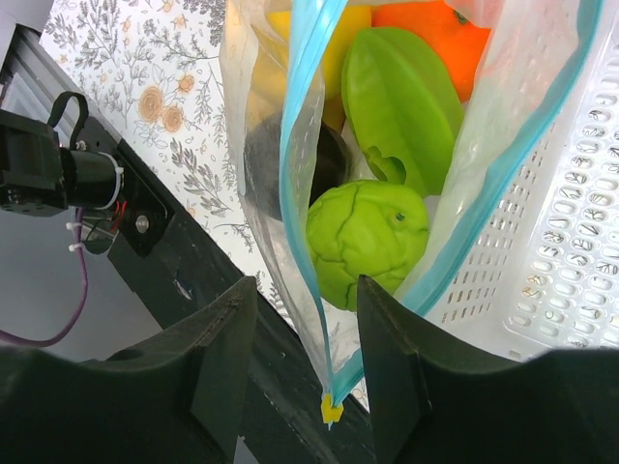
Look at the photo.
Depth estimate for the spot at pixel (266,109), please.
181 millimetres.

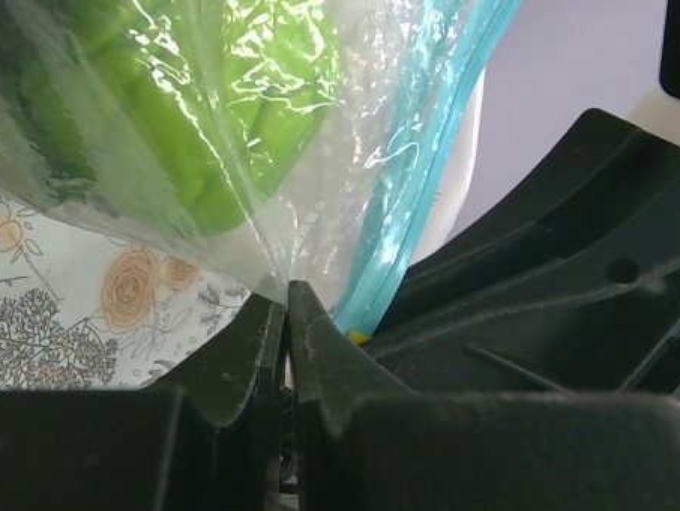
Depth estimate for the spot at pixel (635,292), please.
176 millimetres.

